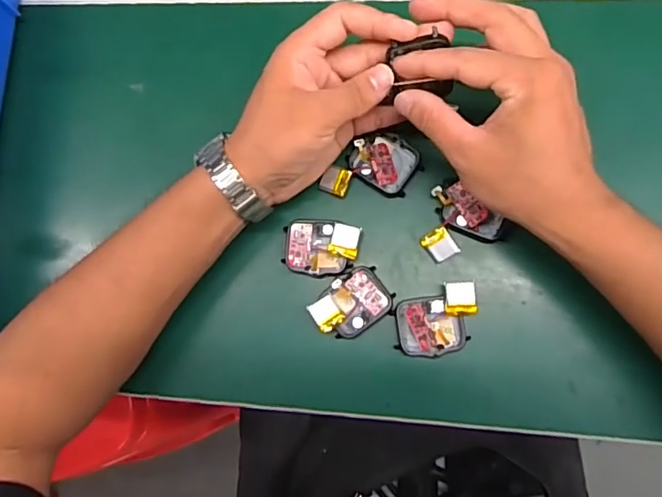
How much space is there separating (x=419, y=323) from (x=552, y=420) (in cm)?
10.5

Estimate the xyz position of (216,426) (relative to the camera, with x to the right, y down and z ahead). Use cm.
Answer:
(-21.7, 33.6, 97.5)

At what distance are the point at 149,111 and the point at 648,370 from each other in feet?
1.274

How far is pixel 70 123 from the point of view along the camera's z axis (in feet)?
1.303

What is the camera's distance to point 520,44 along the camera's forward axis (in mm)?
279

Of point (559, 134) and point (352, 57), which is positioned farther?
point (352, 57)

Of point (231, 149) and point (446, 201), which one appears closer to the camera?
point (231, 149)

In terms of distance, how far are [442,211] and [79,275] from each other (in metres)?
0.237

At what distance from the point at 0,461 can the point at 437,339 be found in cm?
27.3

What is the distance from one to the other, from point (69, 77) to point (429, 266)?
0.309 meters

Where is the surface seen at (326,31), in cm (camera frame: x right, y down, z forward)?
(-0.3, -12.5, 29.7)

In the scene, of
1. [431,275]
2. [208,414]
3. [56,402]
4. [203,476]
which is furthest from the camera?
[203,476]

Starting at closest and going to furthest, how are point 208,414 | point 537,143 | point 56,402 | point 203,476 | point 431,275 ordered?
point 537,143 < point 56,402 < point 431,275 < point 208,414 < point 203,476

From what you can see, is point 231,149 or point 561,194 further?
point 231,149

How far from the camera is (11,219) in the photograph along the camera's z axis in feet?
1.320

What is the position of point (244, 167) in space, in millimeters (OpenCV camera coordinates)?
(-52, -48, 305)

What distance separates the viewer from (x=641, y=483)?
3.358 feet

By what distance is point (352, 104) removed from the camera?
0.302 m

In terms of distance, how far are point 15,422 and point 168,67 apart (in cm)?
26.3

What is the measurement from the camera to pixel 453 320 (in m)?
0.347

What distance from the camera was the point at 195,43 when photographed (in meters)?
0.395

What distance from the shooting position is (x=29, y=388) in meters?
0.299

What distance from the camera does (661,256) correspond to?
0.272 m
